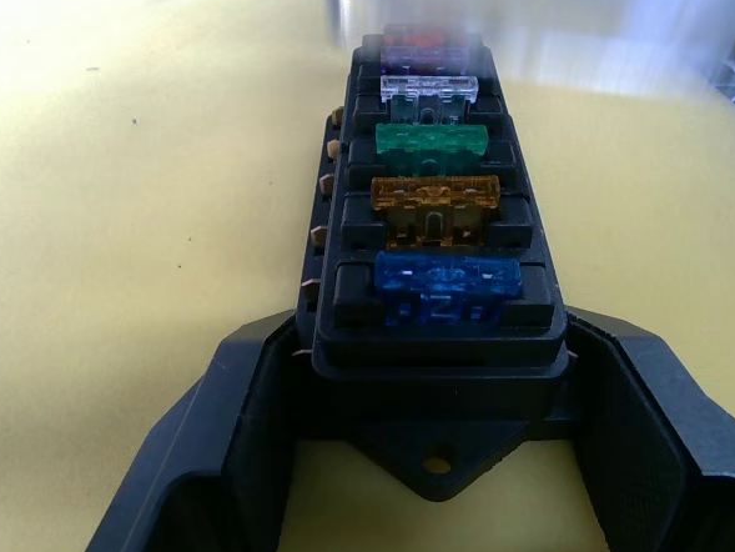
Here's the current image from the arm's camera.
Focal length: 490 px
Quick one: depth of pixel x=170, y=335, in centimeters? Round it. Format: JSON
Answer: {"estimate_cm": 10}
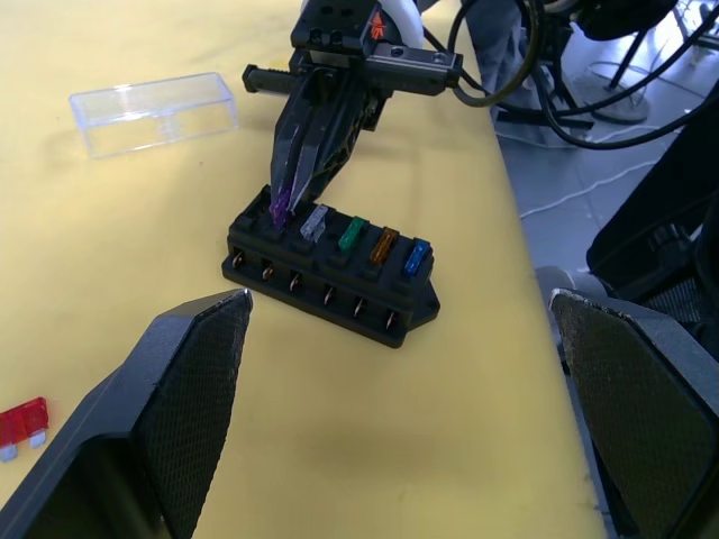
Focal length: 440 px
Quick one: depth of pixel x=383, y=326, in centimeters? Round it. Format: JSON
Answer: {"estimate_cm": 20}
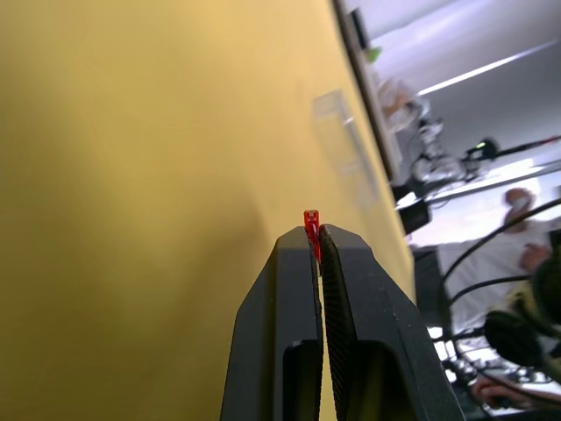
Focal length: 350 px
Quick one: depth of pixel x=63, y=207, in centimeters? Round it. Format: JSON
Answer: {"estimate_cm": 7}
